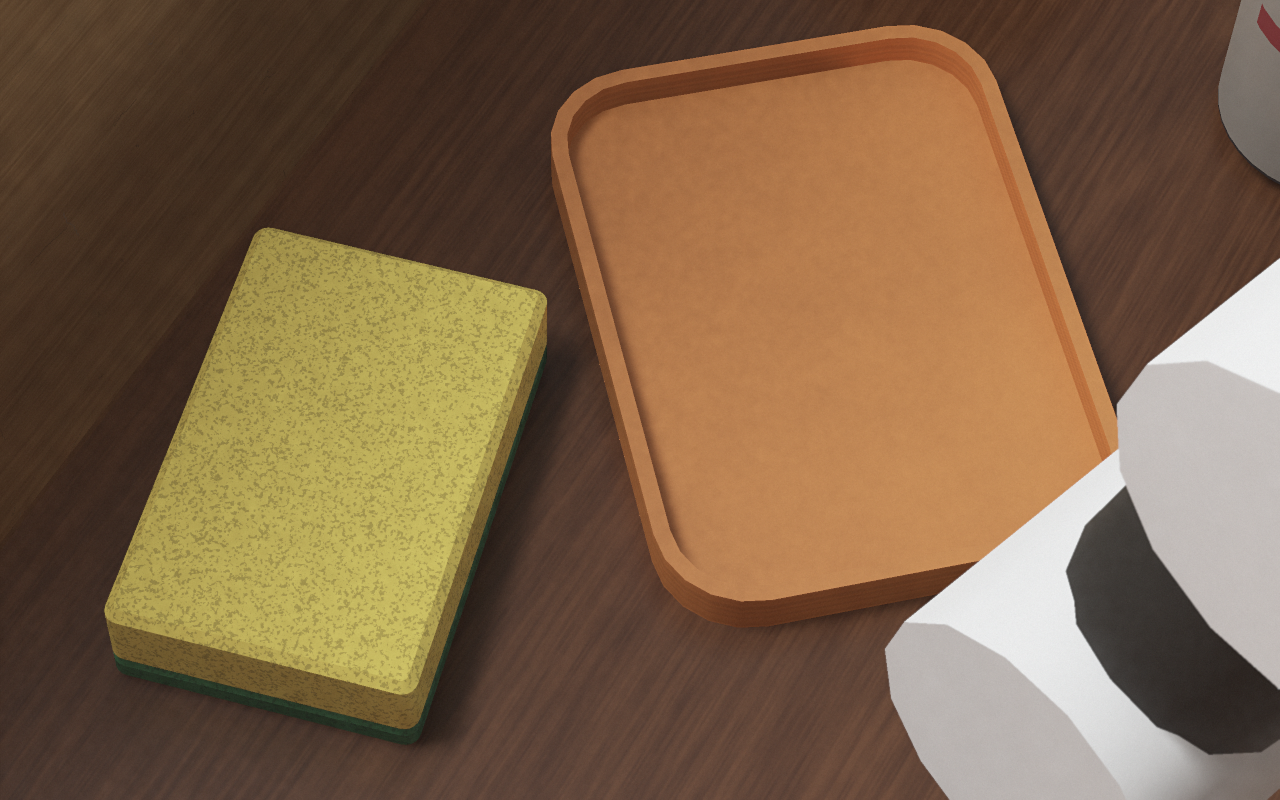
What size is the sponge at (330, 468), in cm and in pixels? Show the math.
True size ~ 10.3 cm
Edges: (251, 706), (401, 258)
Size in the image = sqrt((401 - 251)**2 + (706 - 258)**2) = 472 px
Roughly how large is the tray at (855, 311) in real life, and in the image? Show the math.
True size ~ 10.5 cm
Edges: (604, 378), (1058, 258)
Size in the image = sqrt((1058 - 604)**2 + (378 - 258)**2) = 470 px
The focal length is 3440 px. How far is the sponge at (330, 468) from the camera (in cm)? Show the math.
Distance = focal length * true size / size in the image = 3440 * 10.3 / 472 = 75.1 cm
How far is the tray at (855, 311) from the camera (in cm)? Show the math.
Distance = focal length * true size / size in the image = 3440 * 10.5 / 470 = 76.9 cm
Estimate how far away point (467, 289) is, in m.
0.733
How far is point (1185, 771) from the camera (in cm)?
50.4
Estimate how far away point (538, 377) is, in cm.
74.7
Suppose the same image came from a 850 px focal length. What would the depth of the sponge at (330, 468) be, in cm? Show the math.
Distance = focal length * true size / size in the image = 850 * 10.3 / 472 = 18.5 cm
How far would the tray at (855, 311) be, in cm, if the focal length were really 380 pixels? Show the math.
Distance = focal length * true size / size in the image = 380 * 10.5 / 470 = 8.5 cm
